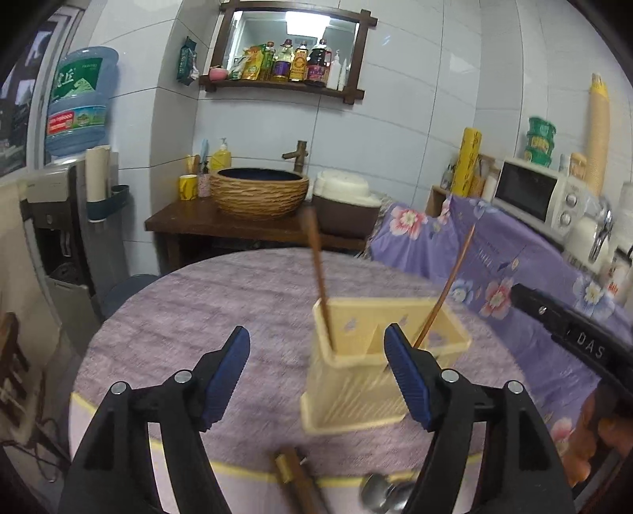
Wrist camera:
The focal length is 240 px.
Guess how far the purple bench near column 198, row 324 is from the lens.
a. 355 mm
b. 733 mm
a.
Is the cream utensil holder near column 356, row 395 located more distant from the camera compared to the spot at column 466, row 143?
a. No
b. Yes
a.
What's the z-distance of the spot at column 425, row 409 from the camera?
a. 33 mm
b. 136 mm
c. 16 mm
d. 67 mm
d.
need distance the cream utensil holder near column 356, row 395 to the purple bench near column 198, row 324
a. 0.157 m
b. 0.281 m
b.
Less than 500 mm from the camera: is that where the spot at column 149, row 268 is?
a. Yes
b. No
b.
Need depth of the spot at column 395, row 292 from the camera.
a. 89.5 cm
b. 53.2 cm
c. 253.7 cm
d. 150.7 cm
b.
